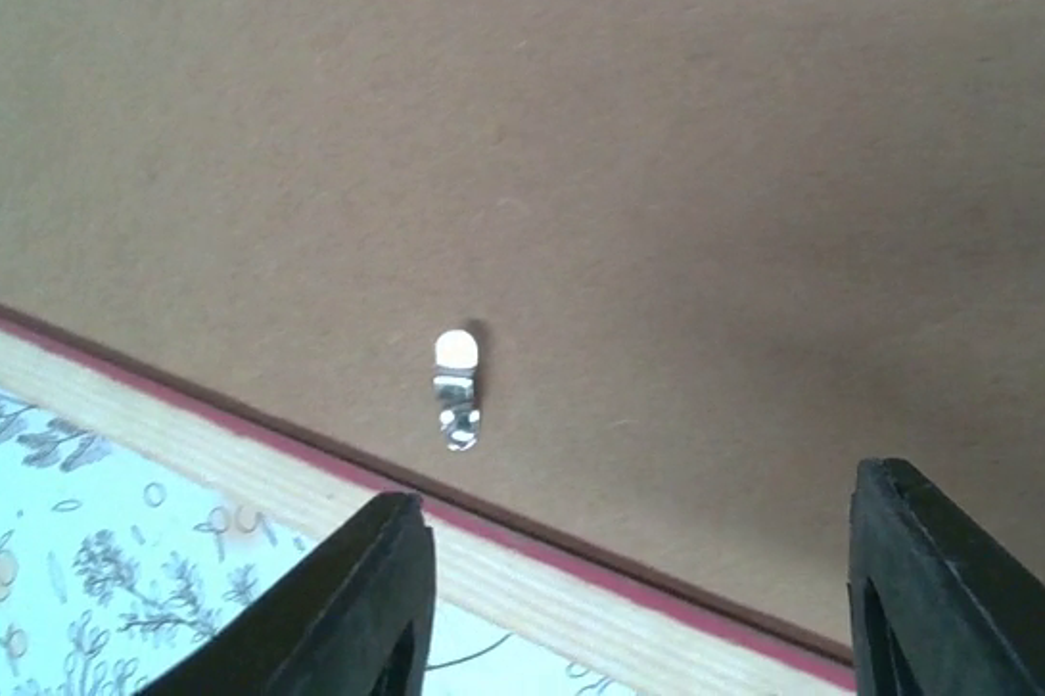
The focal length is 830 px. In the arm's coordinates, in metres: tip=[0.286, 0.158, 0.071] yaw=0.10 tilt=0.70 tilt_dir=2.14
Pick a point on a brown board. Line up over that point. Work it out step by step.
Brown board: at (637, 71)
Spot straight below the gripper: (714, 487)
Gap right in the image ≈ -0.012 m
Gap up in the image ≈ 0.076 m
Image right, in the arm's axes = (cos(yaw), sin(yaw)) = (cos(0.10), sin(0.10)) = (0.995, 0.100)
Image up, in the arm's axes = (-sin(yaw), cos(yaw)) = (-0.100, 0.995)
Move = gap right · image right + gap up · image up = -0.012 · (0.995, 0.100) + 0.076 · (-0.100, 0.995) = (-0.020, 0.074) m
Target = tip + move = (0.286, 0.158) + (-0.020, 0.074) = (0.266, 0.232) m
Length of the move = √((-0.020)² + 0.074²) = 0.077 m
Lined up before the move (within 0.02 m)? 0.077 ≥ 0.02, so no
